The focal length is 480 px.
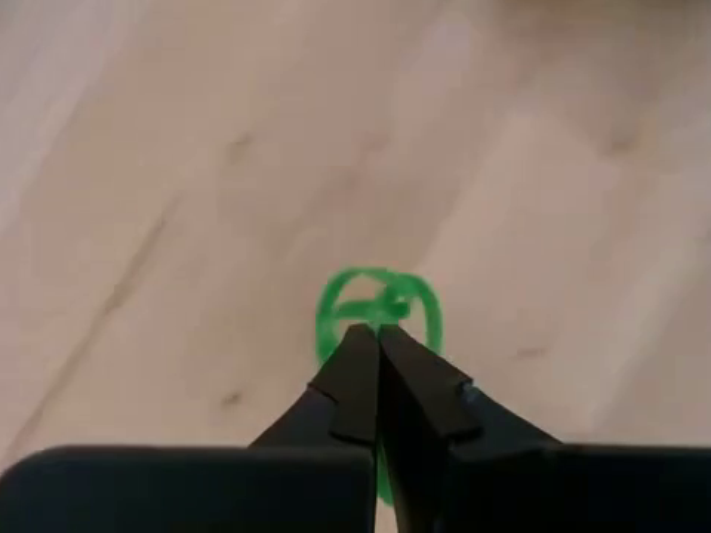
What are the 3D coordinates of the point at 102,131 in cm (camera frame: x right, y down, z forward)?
(-9.4, -5.1, 17.4)

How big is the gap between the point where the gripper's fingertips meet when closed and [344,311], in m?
0.070

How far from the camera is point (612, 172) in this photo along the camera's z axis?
0.622 ft

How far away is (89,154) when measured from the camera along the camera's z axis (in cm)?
17.3

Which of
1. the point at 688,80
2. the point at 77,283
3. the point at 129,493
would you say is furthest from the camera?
the point at 688,80

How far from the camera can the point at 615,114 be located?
7.49 inches

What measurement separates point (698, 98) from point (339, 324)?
166 millimetres

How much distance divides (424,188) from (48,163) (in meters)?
0.141

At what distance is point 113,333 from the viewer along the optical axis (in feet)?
0.565

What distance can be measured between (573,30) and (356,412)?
0.187m

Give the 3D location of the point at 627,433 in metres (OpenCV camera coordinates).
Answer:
(0.104, 0.064, 0.187)

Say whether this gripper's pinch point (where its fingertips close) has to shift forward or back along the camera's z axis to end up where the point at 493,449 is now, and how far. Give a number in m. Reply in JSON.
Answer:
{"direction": "back", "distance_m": 0.052}

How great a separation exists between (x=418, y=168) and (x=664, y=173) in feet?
0.316

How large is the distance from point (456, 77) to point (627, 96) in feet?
0.221

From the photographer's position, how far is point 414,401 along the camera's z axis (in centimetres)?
7.2

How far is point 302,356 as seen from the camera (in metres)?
0.178

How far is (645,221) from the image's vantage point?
19.0cm

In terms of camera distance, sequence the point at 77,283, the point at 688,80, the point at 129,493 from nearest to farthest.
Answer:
the point at 129,493, the point at 77,283, the point at 688,80

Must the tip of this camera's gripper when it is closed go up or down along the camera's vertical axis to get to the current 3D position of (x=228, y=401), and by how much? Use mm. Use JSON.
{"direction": "down", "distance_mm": 30}

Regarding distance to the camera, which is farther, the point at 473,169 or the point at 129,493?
the point at 473,169

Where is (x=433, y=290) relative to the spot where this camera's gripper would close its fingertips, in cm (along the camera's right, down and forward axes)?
(2.5, -1.1, 7.3)

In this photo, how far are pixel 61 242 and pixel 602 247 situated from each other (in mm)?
204

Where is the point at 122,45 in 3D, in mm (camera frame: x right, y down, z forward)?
(-88, -83, 175)

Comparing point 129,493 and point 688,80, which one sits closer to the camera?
point 129,493

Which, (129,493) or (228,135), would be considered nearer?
(129,493)

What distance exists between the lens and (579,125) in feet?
0.620

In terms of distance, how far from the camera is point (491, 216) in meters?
0.185
